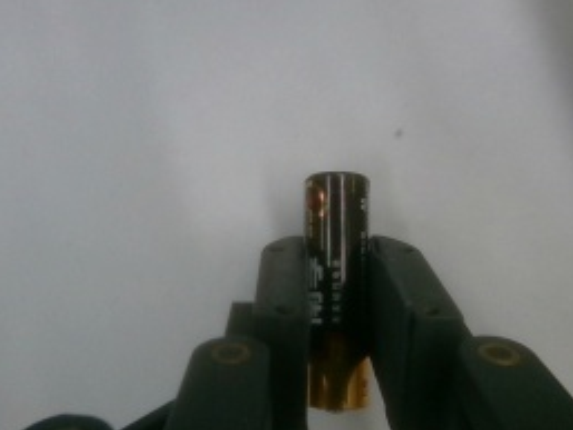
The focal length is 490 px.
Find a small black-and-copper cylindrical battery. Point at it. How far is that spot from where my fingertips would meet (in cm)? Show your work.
Where the fingertips would meet: at (329, 271), depth ≈ 11.2 cm
Small black-and-copper cylindrical battery: at (335, 190), depth ≈ 9.0 cm
Ahead = object depth - fingertip depth = 9.0 - 11.2 = -2.2 cm
Right of the fingertips ≈ -0.1 cm
Down from the fingertips ≈ -1.6 cm
Total distance = √(ahead² + right² + down²) = √((-2.2)² + (-0.1)² + (-1.6)²) = 2.7 cm
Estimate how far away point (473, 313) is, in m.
0.122
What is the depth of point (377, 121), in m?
0.130
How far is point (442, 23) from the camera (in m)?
0.134
